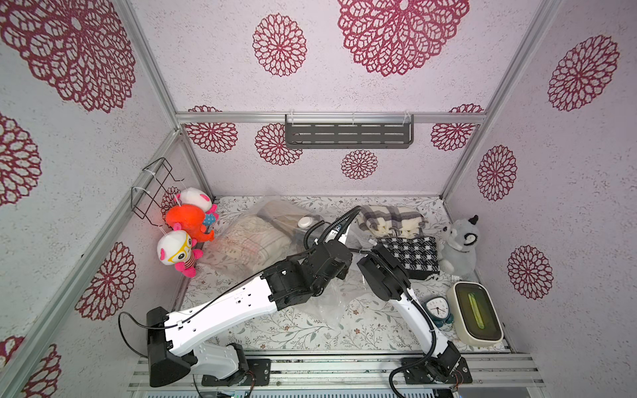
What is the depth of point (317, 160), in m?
1.124
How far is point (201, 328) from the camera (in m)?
0.409
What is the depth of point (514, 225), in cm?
85.5
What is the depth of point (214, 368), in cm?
56.5
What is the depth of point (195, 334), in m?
0.406
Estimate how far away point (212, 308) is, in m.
0.426
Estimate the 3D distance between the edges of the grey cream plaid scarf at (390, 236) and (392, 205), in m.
0.152
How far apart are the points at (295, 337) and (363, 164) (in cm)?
77.9
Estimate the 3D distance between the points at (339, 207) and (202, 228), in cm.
61.8
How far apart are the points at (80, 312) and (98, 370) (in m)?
0.173
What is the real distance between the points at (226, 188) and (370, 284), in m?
0.896
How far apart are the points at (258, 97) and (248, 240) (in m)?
0.534
